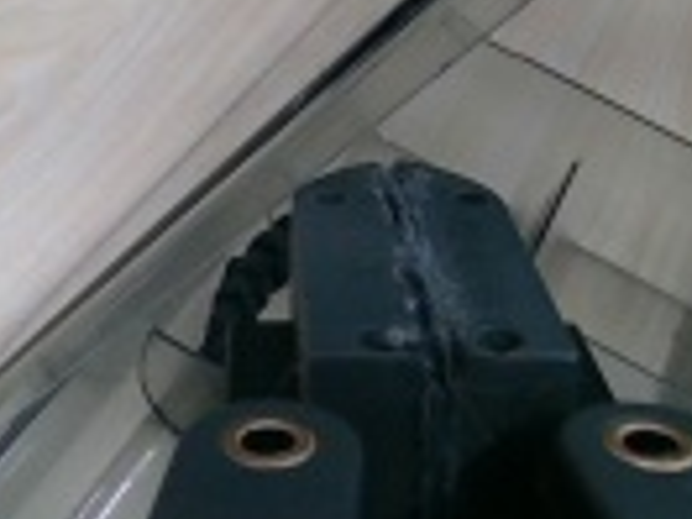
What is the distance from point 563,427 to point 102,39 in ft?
0.863

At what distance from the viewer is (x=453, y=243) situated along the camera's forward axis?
9.7 cm

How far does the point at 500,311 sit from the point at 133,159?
0.213 m

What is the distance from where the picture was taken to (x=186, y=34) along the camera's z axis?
32.7 centimetres

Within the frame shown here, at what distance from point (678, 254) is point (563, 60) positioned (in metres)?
0.089

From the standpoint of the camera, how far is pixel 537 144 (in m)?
0.339

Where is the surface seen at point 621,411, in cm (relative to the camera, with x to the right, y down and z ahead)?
(1.8, 1.0, 7.7)

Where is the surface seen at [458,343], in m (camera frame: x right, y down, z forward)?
(0.008, 0.006, 0.082)

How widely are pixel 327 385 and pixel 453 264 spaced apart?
0.018m

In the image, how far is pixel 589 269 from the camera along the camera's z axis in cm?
31.0

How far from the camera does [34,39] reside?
30.6cm

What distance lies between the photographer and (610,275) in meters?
0.312

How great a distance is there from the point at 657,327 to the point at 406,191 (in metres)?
0.207

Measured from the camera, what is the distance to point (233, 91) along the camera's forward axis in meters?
0.317

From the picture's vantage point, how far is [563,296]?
11.82 inches

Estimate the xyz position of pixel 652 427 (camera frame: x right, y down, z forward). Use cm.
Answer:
(2.0, 1.1, 7.6)

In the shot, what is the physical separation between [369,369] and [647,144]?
23.6cm

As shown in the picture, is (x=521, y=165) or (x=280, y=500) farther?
(x=521, y=165)

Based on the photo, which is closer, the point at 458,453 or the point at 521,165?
the point at 458,453

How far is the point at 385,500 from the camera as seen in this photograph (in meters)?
0.081
